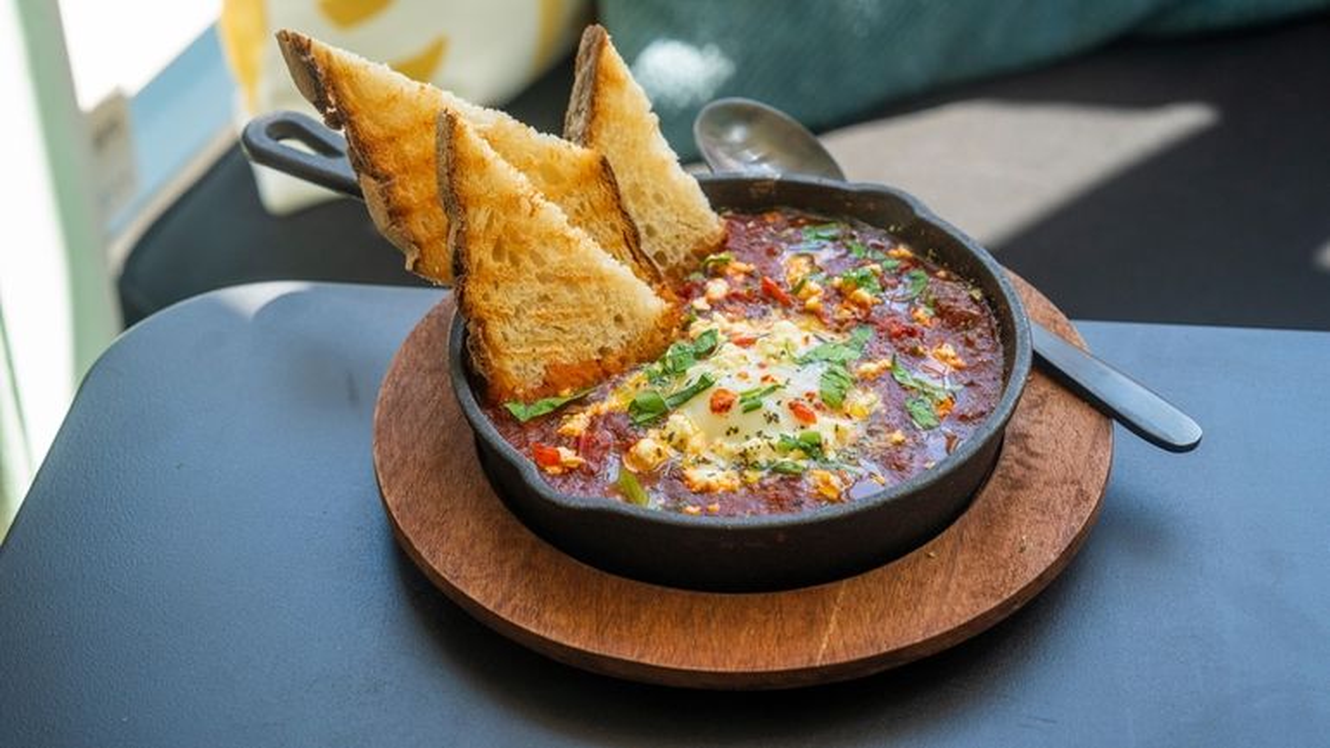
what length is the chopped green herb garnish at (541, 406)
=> 23 millimetres
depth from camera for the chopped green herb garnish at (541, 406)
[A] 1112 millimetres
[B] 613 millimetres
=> [B]
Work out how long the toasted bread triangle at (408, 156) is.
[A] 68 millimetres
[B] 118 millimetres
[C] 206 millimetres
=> [B]
